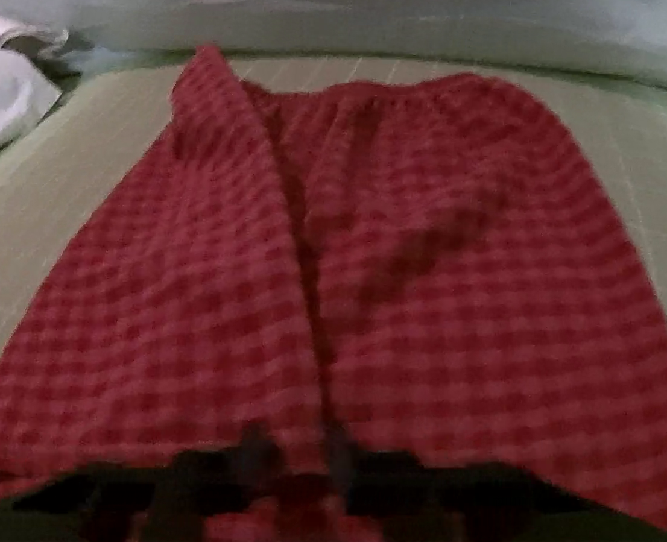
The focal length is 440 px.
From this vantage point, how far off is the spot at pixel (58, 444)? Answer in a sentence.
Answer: The spot at pixel (58, 444) lies at roughly 0.136 m from the camera.
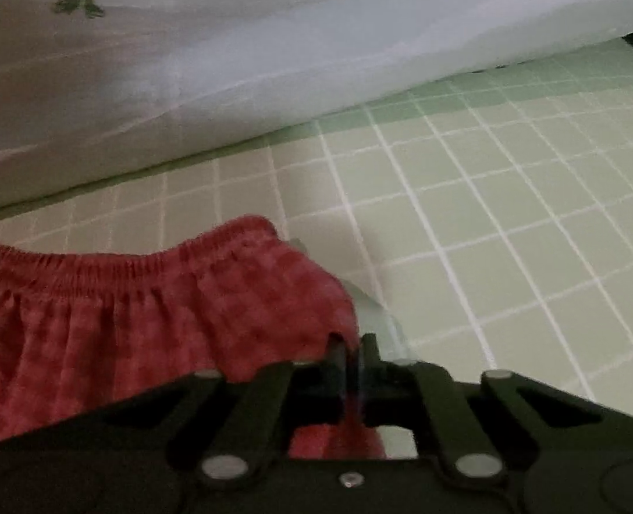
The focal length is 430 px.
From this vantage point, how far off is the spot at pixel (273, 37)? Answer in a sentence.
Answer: The spot at pixel (273, 37) lies at roughly 0.237 m from the camera.
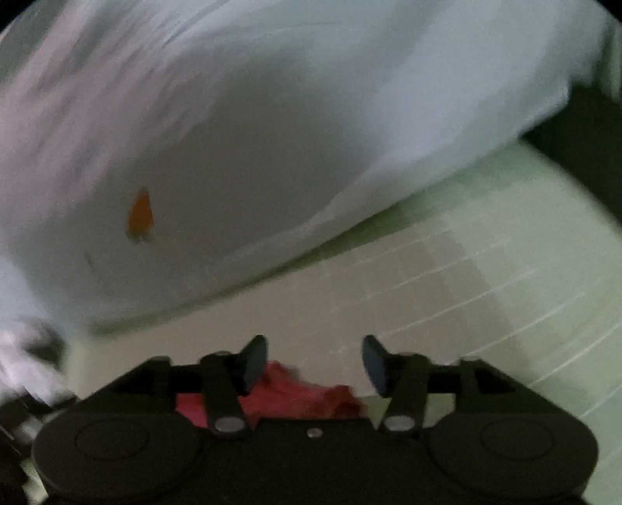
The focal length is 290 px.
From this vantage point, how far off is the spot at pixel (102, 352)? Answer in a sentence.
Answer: The spot at pixel (102, 352) lies at roughly 0.382 m from the camera.
